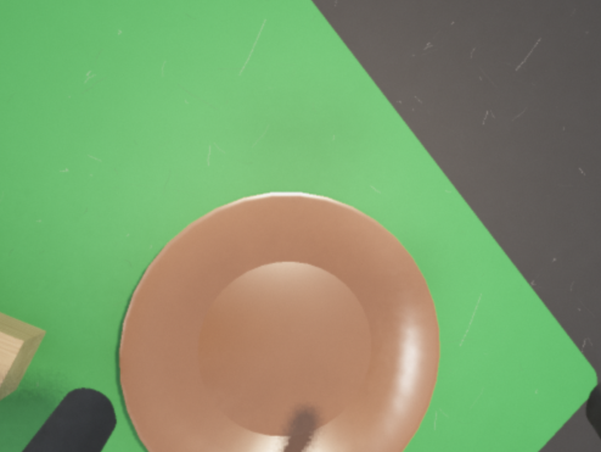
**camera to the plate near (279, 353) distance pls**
Looks like 32.5 centimetres.

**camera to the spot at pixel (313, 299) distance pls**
Looks like 33.1 centimetres.

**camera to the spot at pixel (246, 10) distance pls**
Looks like 33.9 centimetres.

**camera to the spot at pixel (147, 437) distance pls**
Looks like 29.4 centimetres.

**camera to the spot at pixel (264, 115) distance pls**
Looks like 33.7 centimetres.

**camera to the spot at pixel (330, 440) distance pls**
Looks like 32.3 centimetres.

